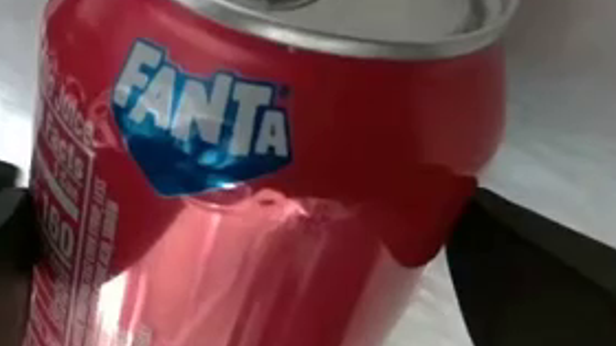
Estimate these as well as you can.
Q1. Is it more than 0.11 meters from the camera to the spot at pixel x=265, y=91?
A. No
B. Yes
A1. A.

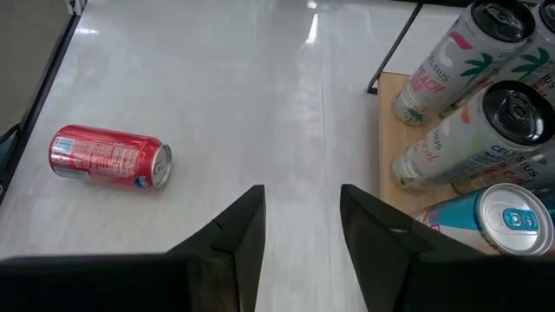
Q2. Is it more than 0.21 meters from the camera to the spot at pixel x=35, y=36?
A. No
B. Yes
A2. B.

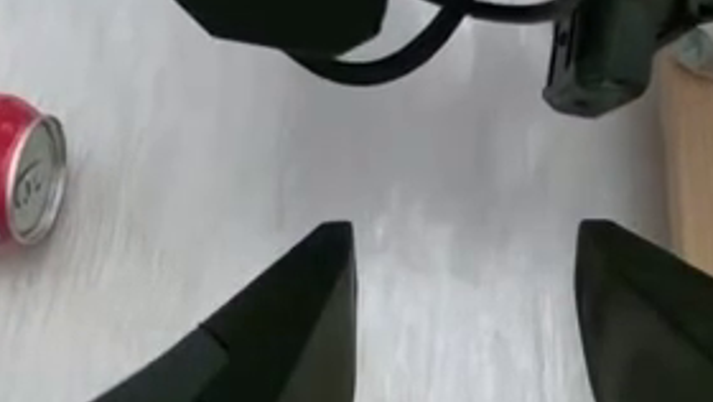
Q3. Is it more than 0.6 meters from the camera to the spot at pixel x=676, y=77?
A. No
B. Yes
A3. A.

